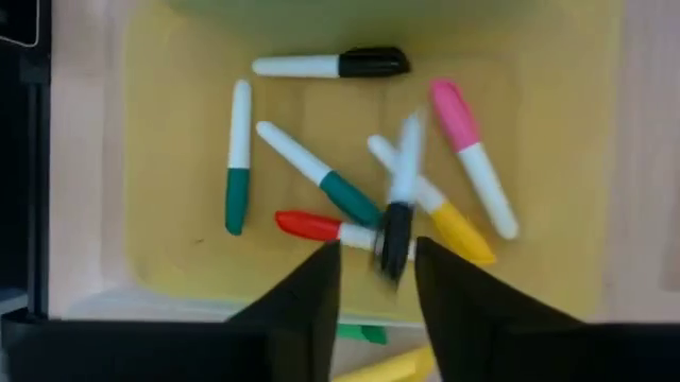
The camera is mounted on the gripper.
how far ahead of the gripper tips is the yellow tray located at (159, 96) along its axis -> 12.5 centimetres.
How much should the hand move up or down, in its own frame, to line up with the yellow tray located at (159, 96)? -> Up by 3.8 centimetres.
